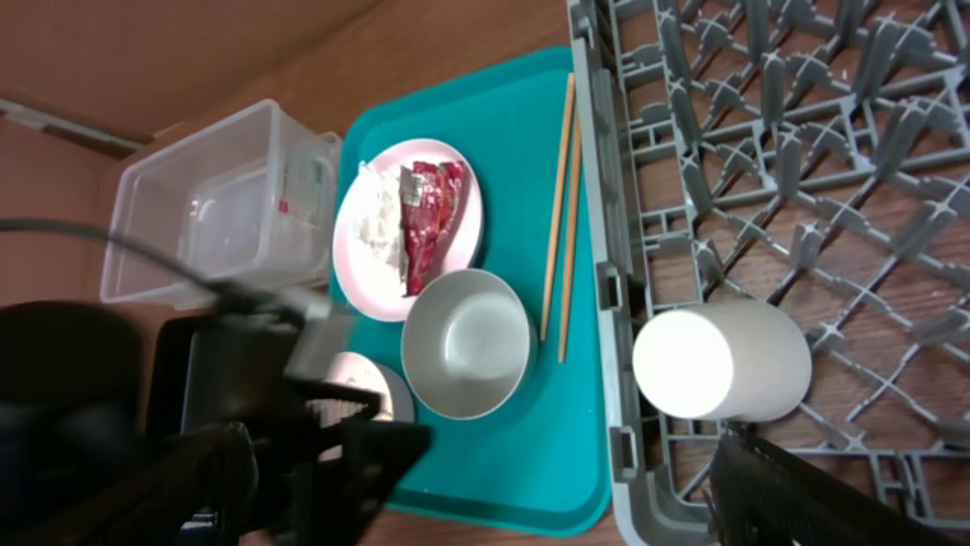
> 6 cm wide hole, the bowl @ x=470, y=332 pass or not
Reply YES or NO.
NO
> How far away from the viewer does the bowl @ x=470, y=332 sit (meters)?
roughly 0.439 m
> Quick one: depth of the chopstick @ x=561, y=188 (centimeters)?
roughly 42.3 cm
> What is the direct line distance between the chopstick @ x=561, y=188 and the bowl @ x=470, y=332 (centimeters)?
roughly 14.9 cm
